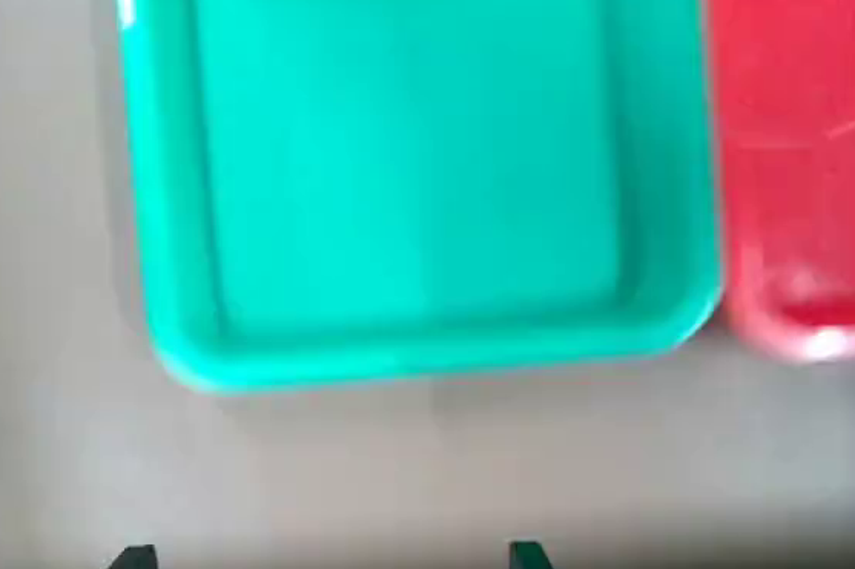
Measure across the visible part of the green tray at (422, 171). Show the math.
Actual size ~ 26.3 cm
Opposite edges: (136, 182), (707, 139)
Size in pixels = sqrt((707 - 136)**2 + (182 - 139)**2) = 573 px
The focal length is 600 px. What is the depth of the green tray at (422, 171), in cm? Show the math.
Depth = focal length * actual size / size in pixels = 600 * 26.3 / 573 = 27.5 cm
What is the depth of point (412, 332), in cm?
30.1
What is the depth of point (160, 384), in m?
0.309
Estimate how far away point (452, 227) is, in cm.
30.2
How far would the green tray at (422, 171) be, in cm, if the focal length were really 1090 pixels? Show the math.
Depth = focal length * actual size / size in pixels = 1090 * 26.3 / 573 = 50.0 cm
